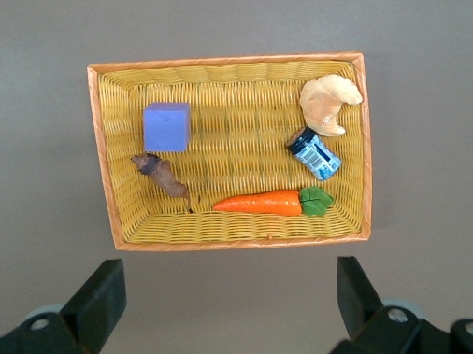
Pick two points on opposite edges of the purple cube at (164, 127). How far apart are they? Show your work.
Physical size ≈ 6.6 cm
Edges: (143, 127), (189, 127)
Size in pixels = 189 - 143 = 46 px
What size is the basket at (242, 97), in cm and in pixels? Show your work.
Physical size ≈ 39.1 cm
Edges: (99, 159), (370, 146)
Size in pixels = √((370 - 99)² + (159 - 146)²) = 271 px
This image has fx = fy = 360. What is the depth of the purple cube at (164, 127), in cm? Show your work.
Distance = focal length × physical size / size in pixels = 360 × 6.6 / 46 = 51.7 cm
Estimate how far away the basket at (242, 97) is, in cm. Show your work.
Distance = focal length × physical size / size in pixels = 360 × 39.1 / 271 = 51.9 cm
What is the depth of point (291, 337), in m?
0.64
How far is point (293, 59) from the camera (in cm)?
50.8
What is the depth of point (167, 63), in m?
0.51
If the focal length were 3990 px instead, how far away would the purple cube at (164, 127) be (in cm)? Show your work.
Distance = focal length × physical size / size in pixels = 3990 × 6.6 / 46 = 572.5 cm
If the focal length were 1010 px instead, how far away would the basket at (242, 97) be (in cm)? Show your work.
Distance = focal length × physical size / size in pixels = 1010 × 39.1 / 271 = 145.7 cm
